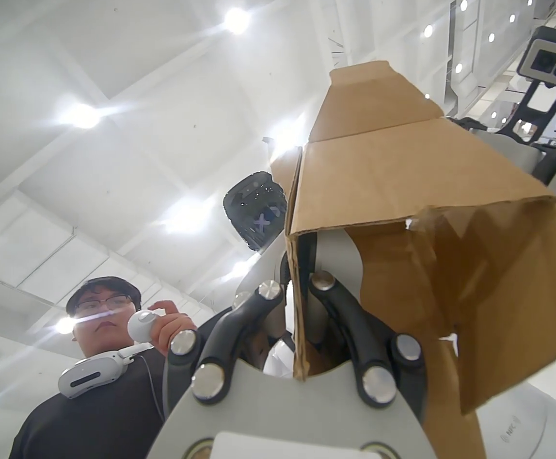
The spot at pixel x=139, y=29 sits 109 inches from the camera.
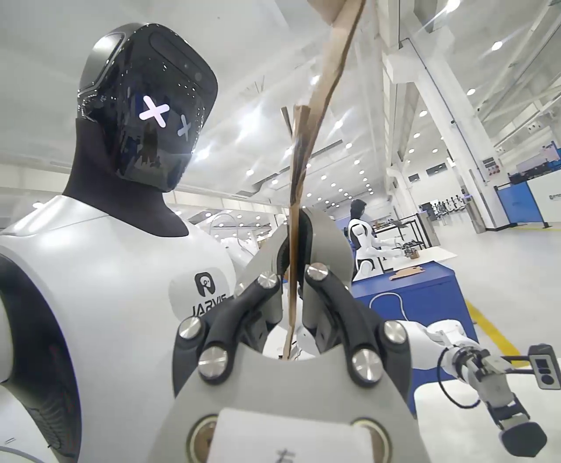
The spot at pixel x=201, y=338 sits 3 inches from the camera.
